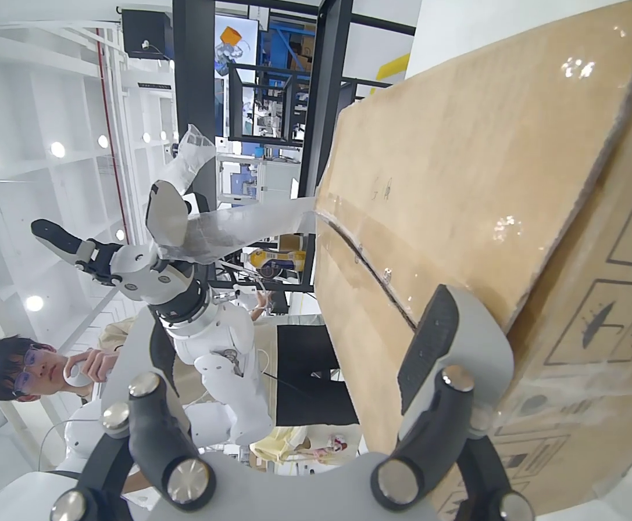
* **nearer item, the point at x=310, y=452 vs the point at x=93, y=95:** the point at x=310, y=452
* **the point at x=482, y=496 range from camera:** 2.5 inches
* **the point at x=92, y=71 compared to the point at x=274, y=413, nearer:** the point at x=274, y=413
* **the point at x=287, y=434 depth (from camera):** 45.0 inches
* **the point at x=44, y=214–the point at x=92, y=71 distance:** 84.9 inches
